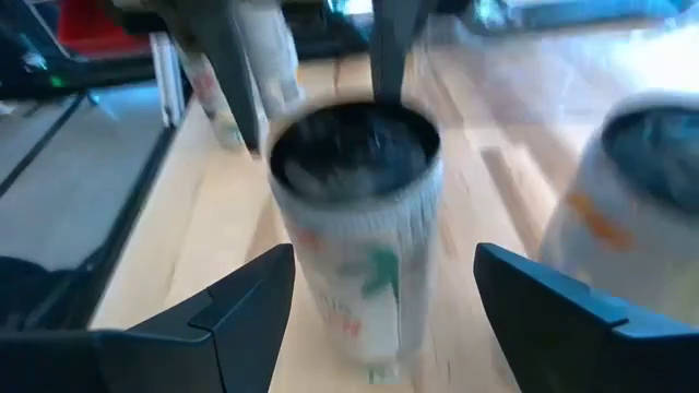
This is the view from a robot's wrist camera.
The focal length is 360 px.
From where the picture was taken, pixel (643, 121) is about 10.8 cm away.
The actual distance between pixel (97, 119) and pixel (643, 121) is close to 253.0 cm.
Between pixel (453, 377) and pixel (97, 119), the one lying at greater depth is pixel (97, 119).
The camera's distance to pixel (229, 57) comes out to 14.3 cm.
Between pixel (659, 205) and pixel (492, 139), the lens is nearest to pixel (659, 205).
